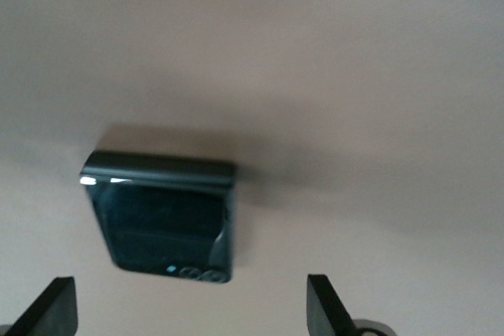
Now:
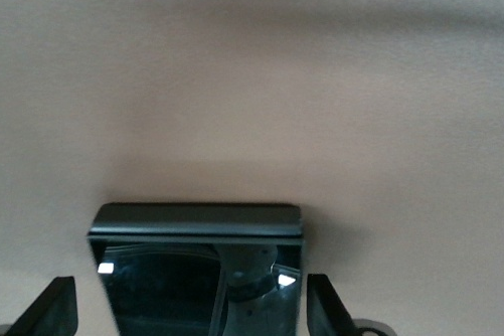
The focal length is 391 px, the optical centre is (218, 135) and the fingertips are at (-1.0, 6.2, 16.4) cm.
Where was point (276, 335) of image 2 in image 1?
[218, 252]
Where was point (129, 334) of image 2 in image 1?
[113, 243]
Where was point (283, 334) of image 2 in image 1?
[222, 251]
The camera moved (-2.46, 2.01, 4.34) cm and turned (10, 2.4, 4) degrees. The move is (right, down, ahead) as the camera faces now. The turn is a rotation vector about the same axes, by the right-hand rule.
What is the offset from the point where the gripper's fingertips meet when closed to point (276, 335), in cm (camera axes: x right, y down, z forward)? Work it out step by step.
Match in image 1: (218, 252)
Lens distortion: small
With the camera's turn undone = (218, 252) rotated by (-10, -2.4, -4) degrees = (212, 332)
Shift in x = 212 - 276 = -64 px
Pixels from centre = 212 - 218 = -6 px
Depth = (focal length · move right - pixels from centre · move ahead) / shift = (391 · (-2.46) - (-6) · 4.34) / (-64) = (-961.86 - (-26.04)) / (-64) = -935.82 / (-64) = 14.6 cm
Right of the camera = (x - centre x) · depth / focal length = (276 - 218) · 14.6 / 391 = 2.2 cm
Down from the camera = (y - centre y) · depth / focal length = (335 - 135) · 14.6 / 391 = 7.5 cm
Offset = (right, down, depth) - fingertips = (2.2, 7.5, 14.6) - (-1.0, 6.2, 16.4) = (3.2, 1.3, -1.8) cm
Between the fingers? maybe
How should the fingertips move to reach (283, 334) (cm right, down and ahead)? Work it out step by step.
Match in image 1: (222, 251)
Lens distortion: small
With the camera's turn undone = (222, 251) rotated by (-10, -2.4, -4) degrees = (216, 330)
Shift in x = 216 - 283 = -67 px
Pixels from centre = 216 - 218 = -2 px
Depth = (focal length · move right - pixels from centre · move ahead) / shift = (391 · (-2.46) - (-2) · 4.34) / (-67) = (-961.86 - (-8.68)) / (-67) = -953.18 / (-67) = 14.2 cm
Right of the camera = (x - centre x) · depth / focal length = (283 - 218) · 14.2 / 391 = 2.4 cm
Down from the camera = (y - centre y) · depth / focal length = (334 - 135) · 14.2 / 391 = 7.2 cm
Offset = (right, down, depth) - fingertips = (2.4, 7.2, 14.2) - (-1.0, 6.2, 16.4) = (3.4, 1.0, -2.2) cm
Between the fingers? maybe
